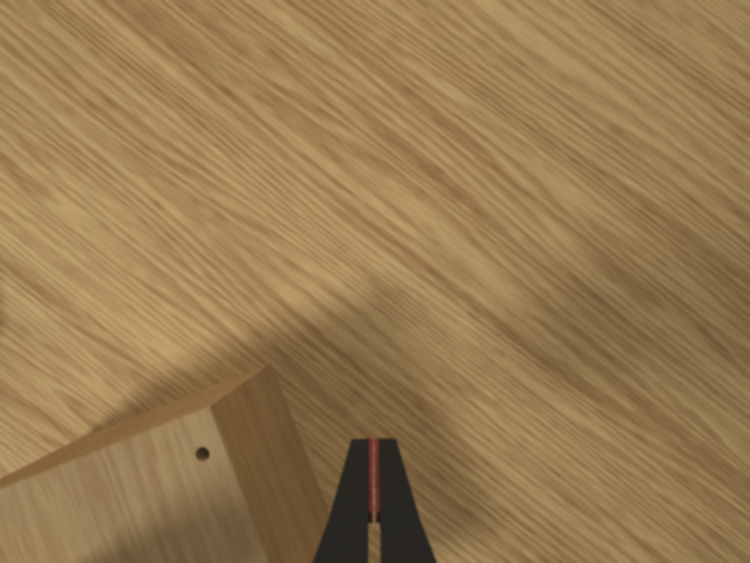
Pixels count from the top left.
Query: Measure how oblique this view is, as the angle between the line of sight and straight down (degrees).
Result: 1°.
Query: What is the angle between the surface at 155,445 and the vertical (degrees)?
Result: 90°.
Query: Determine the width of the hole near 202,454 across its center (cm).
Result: 0.4 cm.
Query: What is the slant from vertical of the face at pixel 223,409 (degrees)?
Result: 0°.
